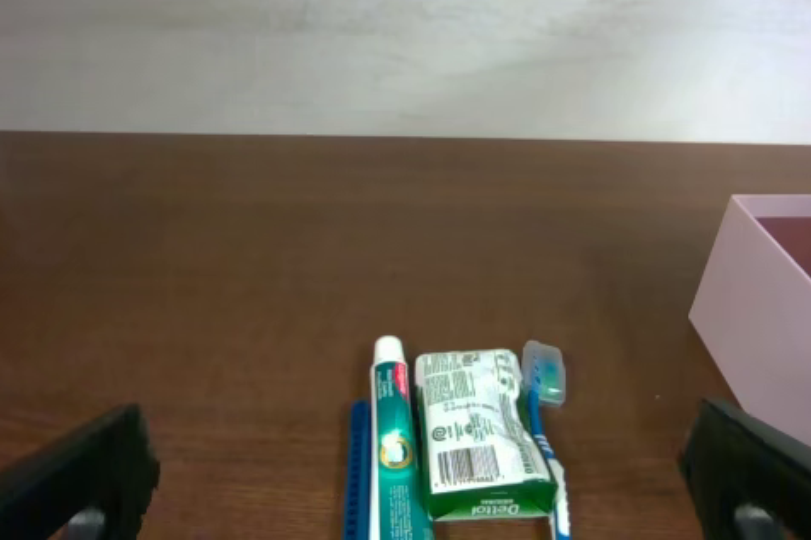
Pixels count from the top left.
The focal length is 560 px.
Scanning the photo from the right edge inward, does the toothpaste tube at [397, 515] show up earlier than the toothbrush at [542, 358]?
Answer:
No.
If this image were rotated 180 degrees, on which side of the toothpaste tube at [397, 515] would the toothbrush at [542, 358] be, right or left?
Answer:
Left.
